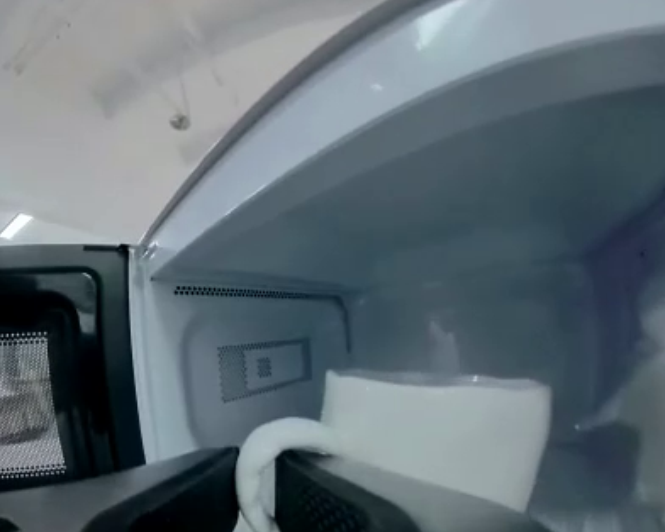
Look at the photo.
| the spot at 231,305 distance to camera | 8 in |
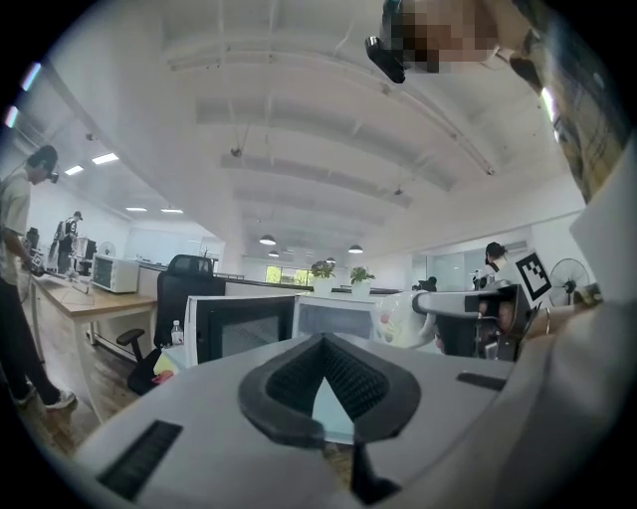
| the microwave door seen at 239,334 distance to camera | 13 in |
